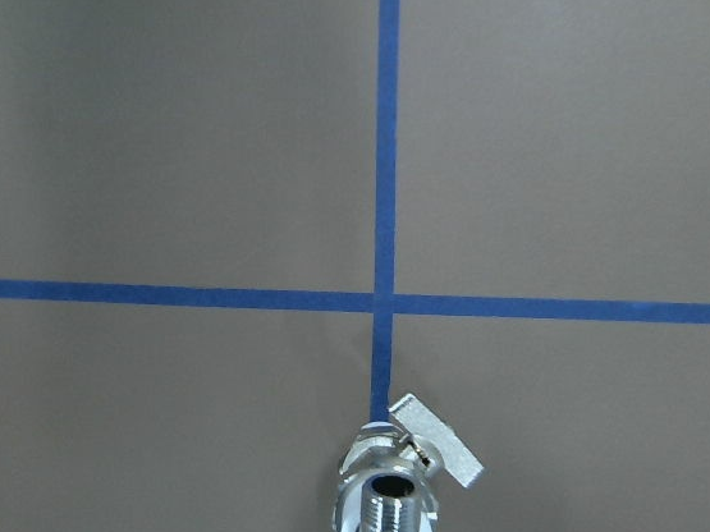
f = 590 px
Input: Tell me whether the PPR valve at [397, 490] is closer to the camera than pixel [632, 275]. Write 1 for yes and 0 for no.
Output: 1
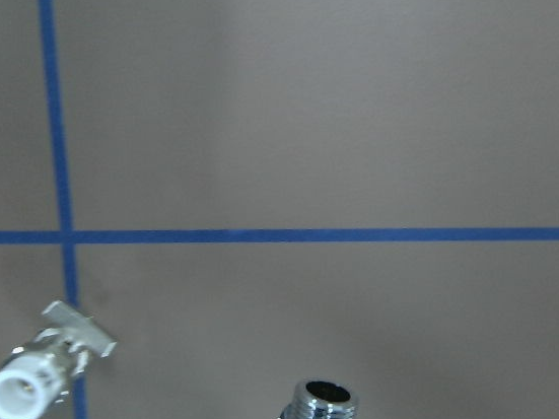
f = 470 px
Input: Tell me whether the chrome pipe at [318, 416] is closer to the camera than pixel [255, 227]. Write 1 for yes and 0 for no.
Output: 1
